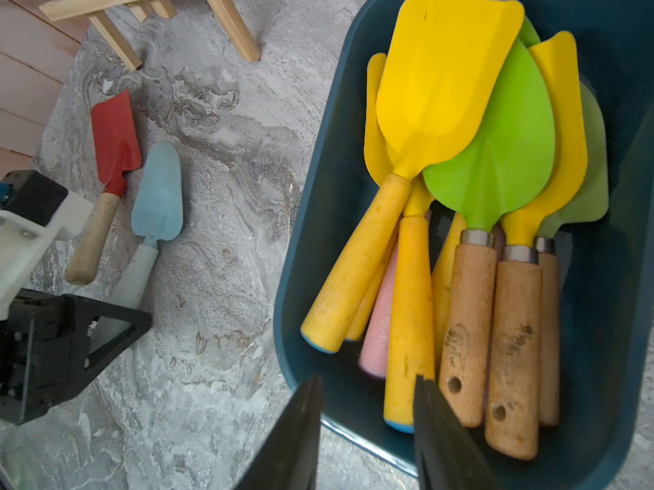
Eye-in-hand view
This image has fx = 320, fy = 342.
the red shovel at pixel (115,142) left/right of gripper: Left.
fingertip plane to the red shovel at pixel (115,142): 29 centimetres.
